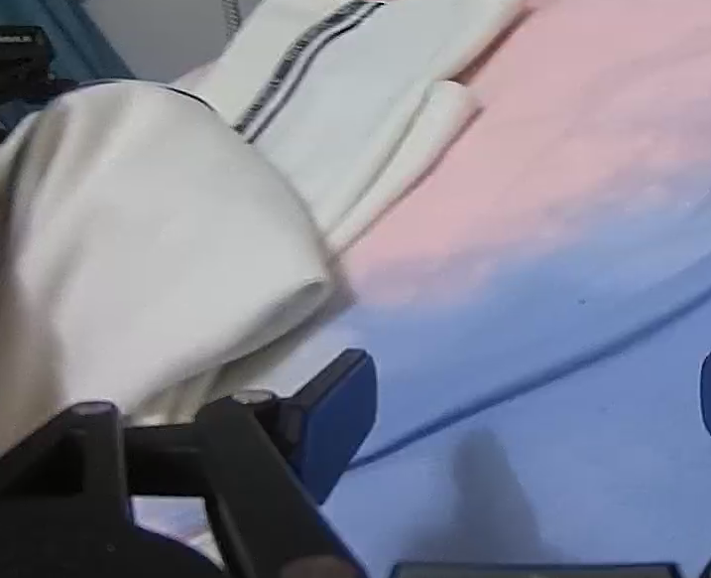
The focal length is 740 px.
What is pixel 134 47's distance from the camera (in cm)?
192.4

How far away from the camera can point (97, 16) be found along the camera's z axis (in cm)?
188.1

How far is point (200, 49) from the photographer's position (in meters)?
1.892

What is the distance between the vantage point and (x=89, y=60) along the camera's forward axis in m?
1.828
